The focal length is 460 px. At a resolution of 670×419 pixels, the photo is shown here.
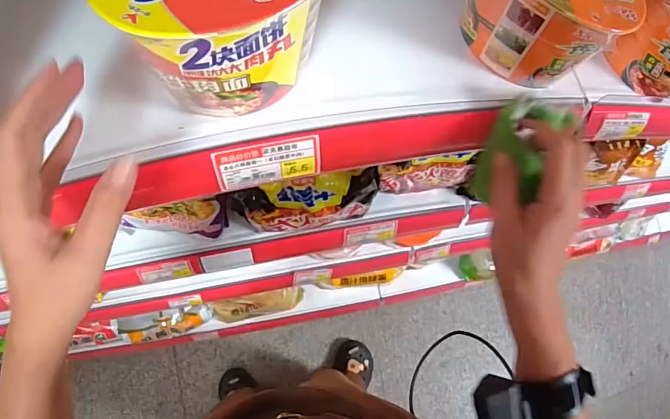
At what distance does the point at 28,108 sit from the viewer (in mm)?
192

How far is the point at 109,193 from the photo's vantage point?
0.21m

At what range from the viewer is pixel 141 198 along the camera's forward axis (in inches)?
11.65

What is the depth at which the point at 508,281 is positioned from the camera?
315 mm

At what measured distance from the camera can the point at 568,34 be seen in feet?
0.84

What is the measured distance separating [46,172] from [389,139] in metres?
0.23

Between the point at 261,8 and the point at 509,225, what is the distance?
0.22 metres

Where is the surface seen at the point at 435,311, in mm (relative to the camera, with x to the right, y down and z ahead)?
(305, 299, 1330)

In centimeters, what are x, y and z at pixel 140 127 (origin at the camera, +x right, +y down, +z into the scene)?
(-13.2, -6.0, 29.4)

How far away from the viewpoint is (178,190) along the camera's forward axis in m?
0.30

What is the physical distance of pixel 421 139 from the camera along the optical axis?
33.3cm

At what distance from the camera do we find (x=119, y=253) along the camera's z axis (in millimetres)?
545

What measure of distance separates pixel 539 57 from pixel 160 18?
0.25 m

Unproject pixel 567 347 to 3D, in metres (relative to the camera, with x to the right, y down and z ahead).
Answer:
(0.181, 0.097, 0.306)

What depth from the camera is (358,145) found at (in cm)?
32.6
